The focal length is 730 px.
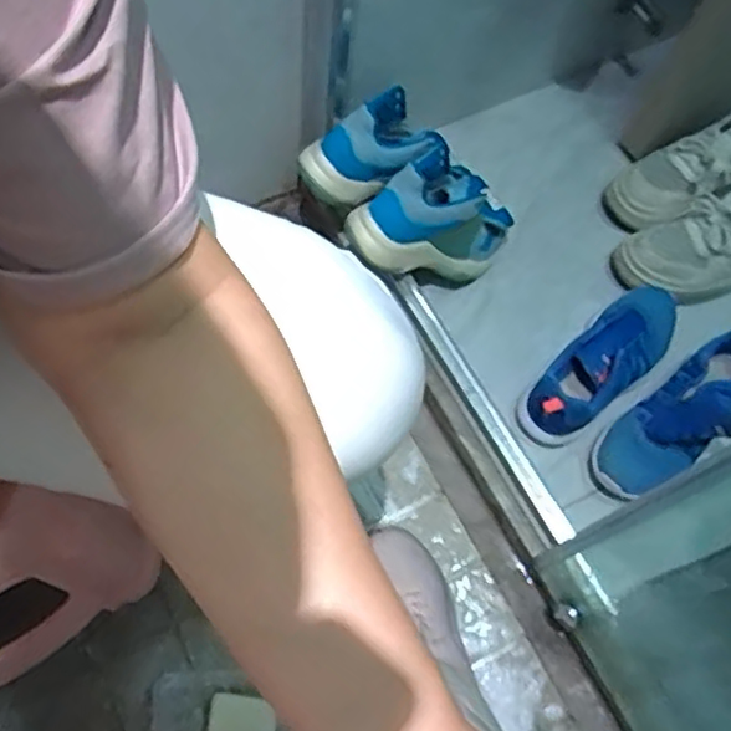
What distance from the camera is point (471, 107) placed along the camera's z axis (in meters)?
1.24

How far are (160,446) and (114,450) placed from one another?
25mm

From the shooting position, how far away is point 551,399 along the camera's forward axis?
87.7cm

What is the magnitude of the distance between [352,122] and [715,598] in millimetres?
709

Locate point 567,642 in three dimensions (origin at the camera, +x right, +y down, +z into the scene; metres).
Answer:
(0.234, 0.325, 0.889)

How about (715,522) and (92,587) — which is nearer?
(92,587)

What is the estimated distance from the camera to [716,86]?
1498 mm

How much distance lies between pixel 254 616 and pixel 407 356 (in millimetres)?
178

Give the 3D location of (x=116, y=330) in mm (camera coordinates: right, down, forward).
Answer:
(-107, -15, 305)

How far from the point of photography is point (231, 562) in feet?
1.04

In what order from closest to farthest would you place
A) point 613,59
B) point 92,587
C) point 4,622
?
point 4,622 < point 92,587 < point 613,59

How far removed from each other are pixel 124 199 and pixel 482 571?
724mm

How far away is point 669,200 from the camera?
41.67 inches

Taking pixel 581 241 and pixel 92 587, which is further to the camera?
pixel 581 241

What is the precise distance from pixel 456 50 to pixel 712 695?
885 millimetres

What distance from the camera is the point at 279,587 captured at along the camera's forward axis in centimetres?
31.7

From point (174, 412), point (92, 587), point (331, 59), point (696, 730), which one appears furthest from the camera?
point (331, 59)

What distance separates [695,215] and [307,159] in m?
0.53

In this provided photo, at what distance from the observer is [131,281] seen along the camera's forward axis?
29.4cm

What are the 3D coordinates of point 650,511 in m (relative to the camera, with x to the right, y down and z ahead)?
(0.338, 0.175, 0.919)

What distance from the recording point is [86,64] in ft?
0.79

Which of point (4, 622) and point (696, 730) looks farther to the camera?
point (696, 730)

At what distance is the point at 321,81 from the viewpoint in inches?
37.00
